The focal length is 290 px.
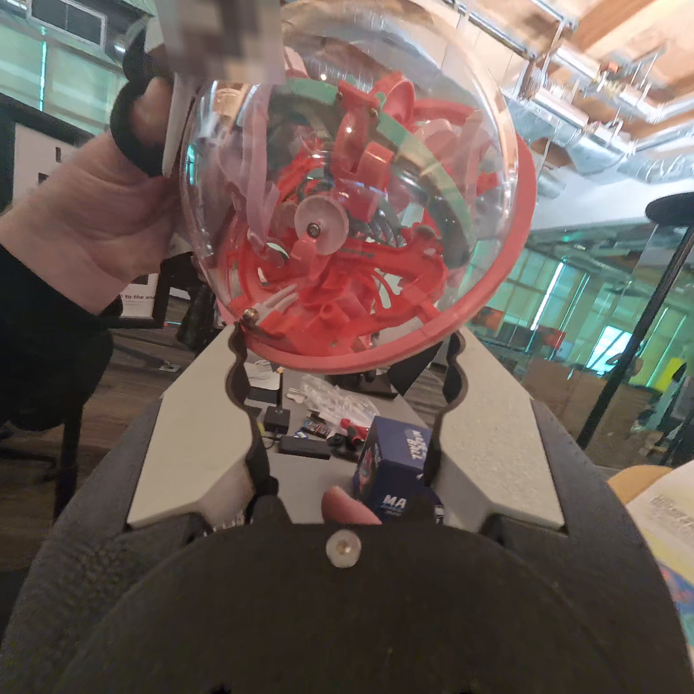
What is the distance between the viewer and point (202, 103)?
0.109m

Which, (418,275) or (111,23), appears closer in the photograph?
(418,275)

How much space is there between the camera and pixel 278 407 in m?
0.973

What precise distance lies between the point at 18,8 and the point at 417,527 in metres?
5.568

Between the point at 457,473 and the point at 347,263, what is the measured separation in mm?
75

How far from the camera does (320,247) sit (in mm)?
105

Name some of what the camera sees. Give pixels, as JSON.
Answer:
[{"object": "clear maze ball", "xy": [349, 210]}]

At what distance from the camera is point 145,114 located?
138 millimetres

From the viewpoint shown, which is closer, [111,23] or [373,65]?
[373,65]

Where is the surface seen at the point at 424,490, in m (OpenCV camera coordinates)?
(0.133, 0.247, 0.502)

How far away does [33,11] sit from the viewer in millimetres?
2846

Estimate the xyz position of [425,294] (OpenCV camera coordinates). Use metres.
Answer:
(0.028, -0.019, 0.104)

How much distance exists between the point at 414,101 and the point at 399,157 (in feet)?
0.068

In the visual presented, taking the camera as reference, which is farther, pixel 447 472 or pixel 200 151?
pixel 200 151

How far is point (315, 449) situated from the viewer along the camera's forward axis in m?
0.741

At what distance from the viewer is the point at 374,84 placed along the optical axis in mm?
101

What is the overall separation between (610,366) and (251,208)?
5440mm

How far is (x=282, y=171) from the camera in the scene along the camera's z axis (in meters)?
0.103
